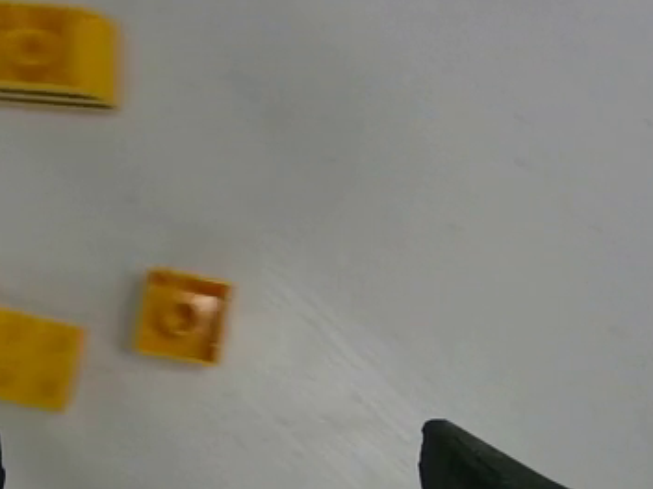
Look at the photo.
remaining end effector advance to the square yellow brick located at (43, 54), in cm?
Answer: 17.1 cm.
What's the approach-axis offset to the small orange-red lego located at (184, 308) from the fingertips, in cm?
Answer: 10.3 cm.
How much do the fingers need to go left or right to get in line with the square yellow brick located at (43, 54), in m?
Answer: 0.064 m to the left.
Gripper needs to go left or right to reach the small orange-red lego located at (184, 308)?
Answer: Left.
